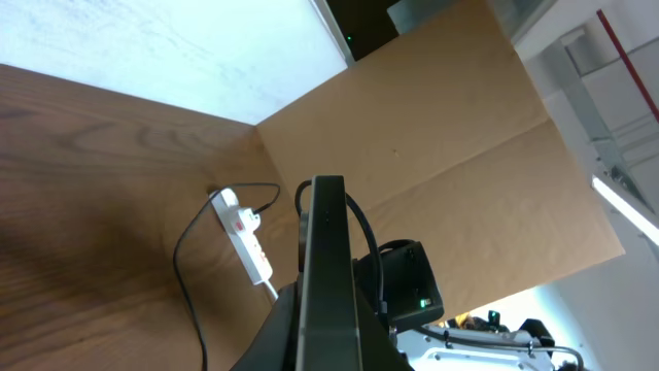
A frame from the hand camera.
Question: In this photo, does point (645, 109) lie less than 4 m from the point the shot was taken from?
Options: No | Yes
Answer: Yes

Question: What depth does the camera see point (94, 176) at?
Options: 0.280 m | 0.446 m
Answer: 0.446 m

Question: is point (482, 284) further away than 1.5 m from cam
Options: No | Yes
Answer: No

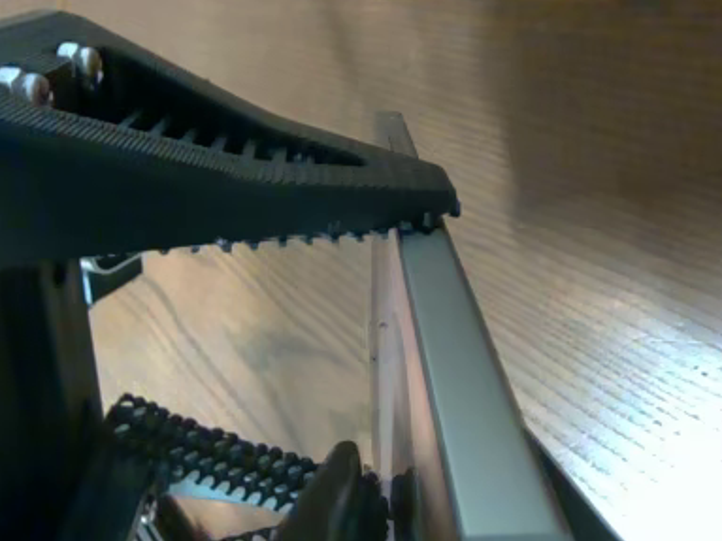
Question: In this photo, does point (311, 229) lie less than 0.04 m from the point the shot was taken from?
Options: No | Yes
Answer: No

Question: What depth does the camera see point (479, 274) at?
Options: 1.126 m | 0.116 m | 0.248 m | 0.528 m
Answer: 0.248 m

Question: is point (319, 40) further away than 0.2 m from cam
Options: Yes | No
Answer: Yes

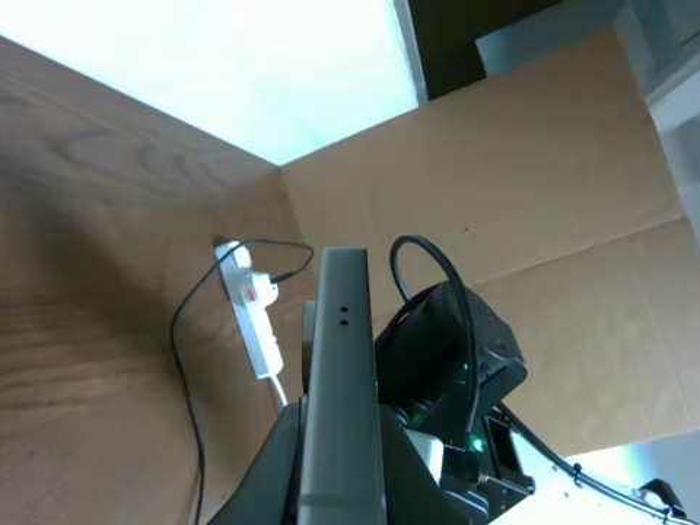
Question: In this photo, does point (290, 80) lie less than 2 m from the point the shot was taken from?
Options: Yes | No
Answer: Yes

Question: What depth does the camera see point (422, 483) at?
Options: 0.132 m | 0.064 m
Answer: 0.064 m

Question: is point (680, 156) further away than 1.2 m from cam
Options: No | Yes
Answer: Yes

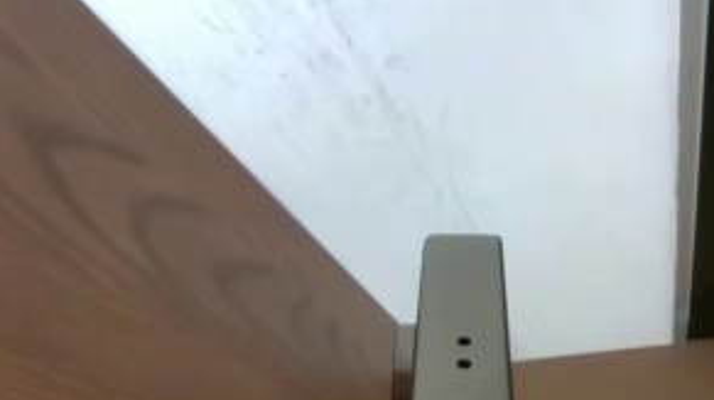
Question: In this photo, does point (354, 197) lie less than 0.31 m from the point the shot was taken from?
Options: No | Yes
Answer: No

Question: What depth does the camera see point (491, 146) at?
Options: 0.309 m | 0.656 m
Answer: 0.656 m

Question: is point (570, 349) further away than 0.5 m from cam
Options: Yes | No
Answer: Yes

